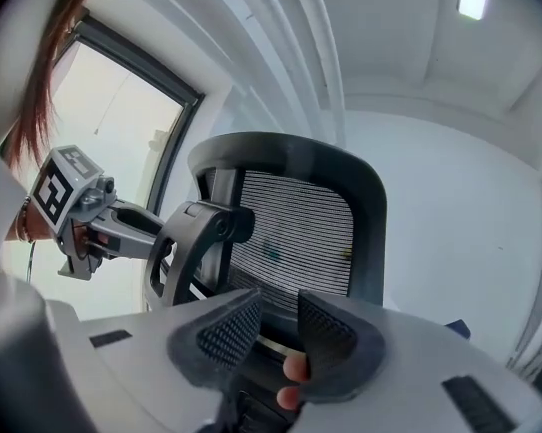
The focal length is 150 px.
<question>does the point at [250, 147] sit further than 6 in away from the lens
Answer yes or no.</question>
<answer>no</answer>
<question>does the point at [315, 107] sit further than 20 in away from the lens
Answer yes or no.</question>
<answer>yes</answer>
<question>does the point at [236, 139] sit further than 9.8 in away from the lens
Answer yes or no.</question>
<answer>no</answer>
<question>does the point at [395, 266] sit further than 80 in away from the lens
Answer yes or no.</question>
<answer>no</answer>
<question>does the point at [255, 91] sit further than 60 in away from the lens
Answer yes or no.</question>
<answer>no</answer>
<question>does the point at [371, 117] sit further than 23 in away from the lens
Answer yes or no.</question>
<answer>yes</answer>
